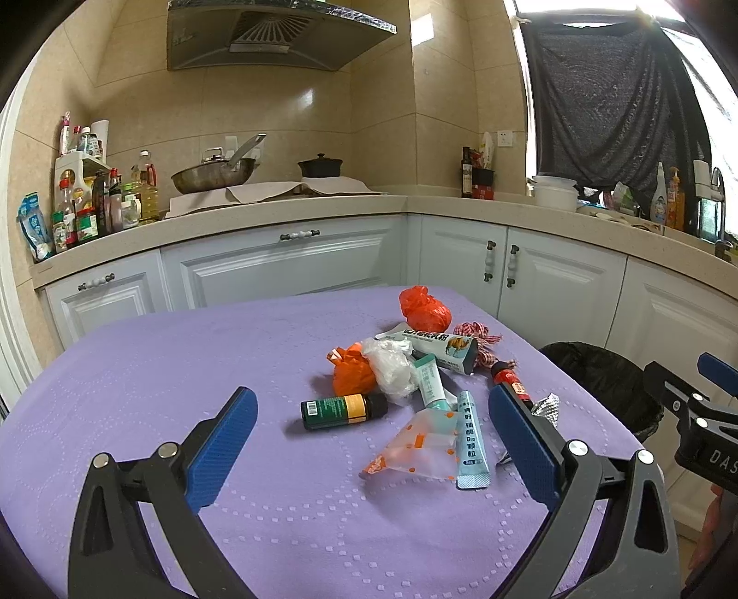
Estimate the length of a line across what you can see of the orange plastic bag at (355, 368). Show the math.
Physical size ≈ 3.5 cm
Endpoints: (333, 375), (370, 365)
Size in pixels = √((370 − 333)² + (375 − 365)²) = 38 px
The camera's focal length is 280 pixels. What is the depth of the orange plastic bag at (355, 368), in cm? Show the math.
Depth = focal length × physical size / size in pixels = 280 × 3.5 / 38 = 25.8 cm
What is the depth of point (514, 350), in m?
0.315
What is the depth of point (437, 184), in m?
1.089
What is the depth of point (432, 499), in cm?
15.1
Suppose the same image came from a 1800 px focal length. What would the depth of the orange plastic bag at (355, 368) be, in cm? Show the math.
Depth = focal length × physical size / size in pixels = 1800 × 3.5 / 38 = 165.8 cm
